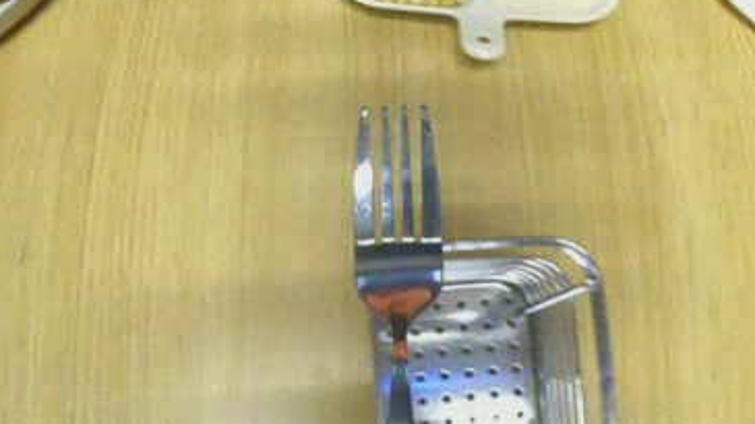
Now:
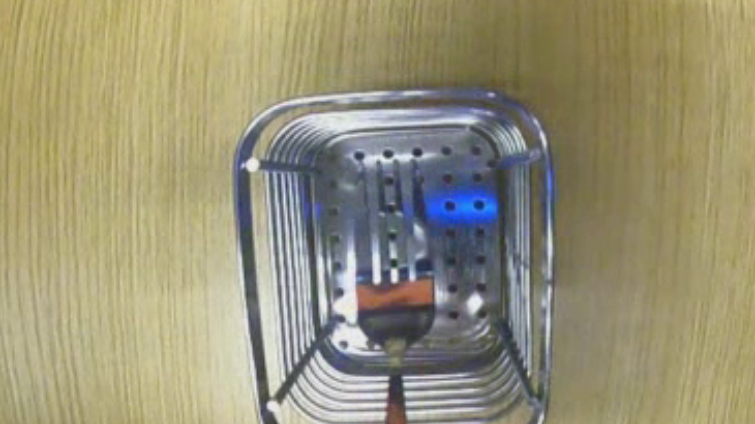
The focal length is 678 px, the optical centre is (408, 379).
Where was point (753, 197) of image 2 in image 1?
[722, 321]
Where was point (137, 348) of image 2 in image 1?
out of view
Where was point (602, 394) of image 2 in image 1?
out of view
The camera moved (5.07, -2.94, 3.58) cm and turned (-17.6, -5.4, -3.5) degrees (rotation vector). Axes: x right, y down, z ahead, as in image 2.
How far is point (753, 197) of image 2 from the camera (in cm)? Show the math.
In image 1: (722, 321)
Lens distortion: too large to triangulate
Depth ≈ 23.3 cm
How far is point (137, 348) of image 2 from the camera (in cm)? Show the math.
In image 1: out of view, so can't triangulate
Depth ≈ 27.2 cm
